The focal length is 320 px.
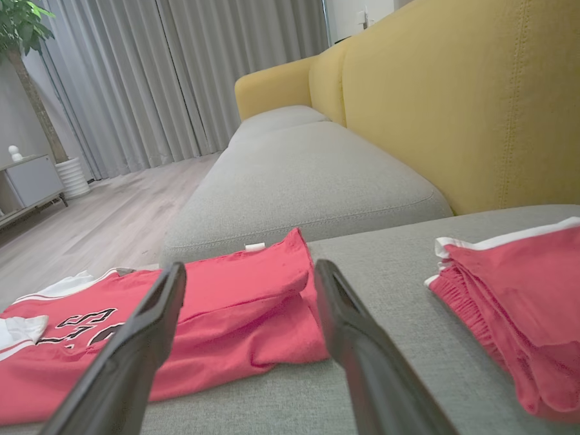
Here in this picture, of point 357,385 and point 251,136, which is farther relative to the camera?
point 251,136

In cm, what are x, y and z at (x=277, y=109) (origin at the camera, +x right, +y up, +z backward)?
(-11.2, 87.1, -266.2)

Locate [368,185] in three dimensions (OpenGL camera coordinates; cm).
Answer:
(14.3, 5.8, -62.5)

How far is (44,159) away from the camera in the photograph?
96.60 inches

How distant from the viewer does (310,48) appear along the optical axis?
333.6 cm

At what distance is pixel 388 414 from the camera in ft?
0.20

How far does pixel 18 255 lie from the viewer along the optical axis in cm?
170.7

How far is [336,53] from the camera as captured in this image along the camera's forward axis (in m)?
1.59

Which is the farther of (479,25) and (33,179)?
(33,179)

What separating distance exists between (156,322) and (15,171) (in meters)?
2.91

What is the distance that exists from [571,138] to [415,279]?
0.36 meters

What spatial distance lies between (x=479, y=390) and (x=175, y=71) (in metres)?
3.76

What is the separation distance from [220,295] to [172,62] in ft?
11.79

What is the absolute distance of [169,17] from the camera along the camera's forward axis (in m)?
3.13

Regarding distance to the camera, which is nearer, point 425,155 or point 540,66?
point 540,66

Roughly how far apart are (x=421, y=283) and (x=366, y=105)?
0.97 meters

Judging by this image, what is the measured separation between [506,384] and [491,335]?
32mm

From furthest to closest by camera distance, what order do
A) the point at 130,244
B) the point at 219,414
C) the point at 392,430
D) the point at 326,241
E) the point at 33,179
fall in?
the point at 33,179 > the point at 130,244 > the point at 326,241 > the point at 219,414 > the point at 392,430

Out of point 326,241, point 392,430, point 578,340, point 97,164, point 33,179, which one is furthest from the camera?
point 97,164

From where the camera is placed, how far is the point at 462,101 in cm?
56.2

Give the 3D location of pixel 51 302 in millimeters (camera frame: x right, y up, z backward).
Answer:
(-311, -110, -369)

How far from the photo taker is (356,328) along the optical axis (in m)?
0.08

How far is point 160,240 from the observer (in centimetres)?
149.8
